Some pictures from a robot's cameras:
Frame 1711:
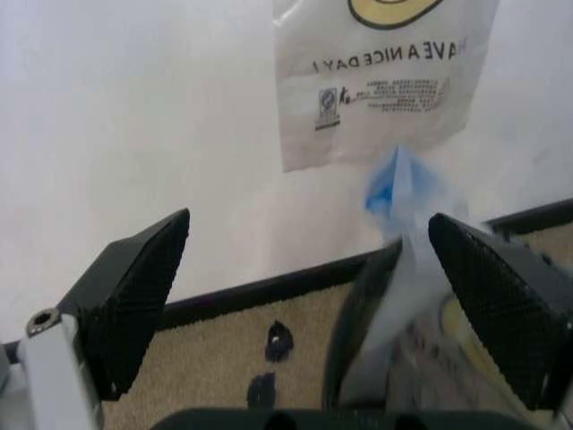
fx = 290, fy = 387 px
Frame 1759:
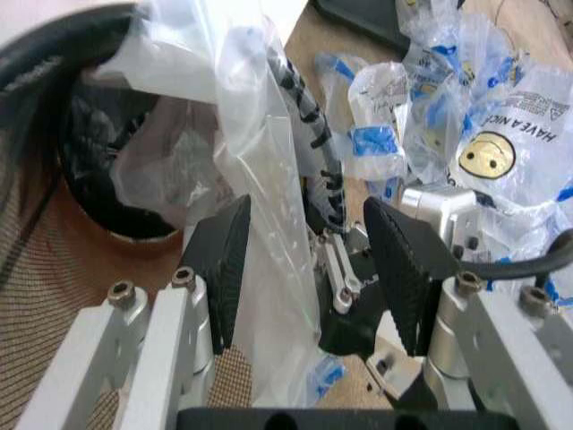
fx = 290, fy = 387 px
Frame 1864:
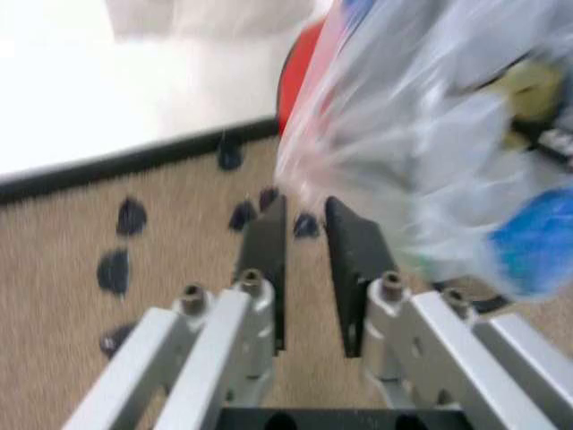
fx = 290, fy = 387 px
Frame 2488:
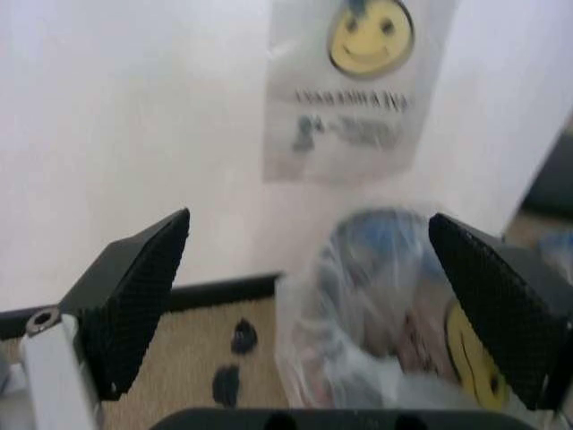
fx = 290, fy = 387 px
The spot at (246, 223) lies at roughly 54 cm from the camera.
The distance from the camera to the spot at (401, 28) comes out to 42 cm.
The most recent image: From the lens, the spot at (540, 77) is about 54 cm away.
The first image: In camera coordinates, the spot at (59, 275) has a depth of 45 cm.
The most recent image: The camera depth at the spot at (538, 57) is 52 cm.
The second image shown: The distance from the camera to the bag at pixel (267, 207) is 17 cm.
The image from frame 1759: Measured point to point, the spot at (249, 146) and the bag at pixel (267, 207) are 3 cm apart.
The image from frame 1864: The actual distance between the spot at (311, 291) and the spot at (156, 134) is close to 36 cm.
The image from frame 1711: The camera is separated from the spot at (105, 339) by 7 cm.
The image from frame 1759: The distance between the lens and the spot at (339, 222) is 23 cm.
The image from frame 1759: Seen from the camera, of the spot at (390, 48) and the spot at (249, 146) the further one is the spot at (390, 48).
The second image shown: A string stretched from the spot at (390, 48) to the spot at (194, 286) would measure 107 cm.
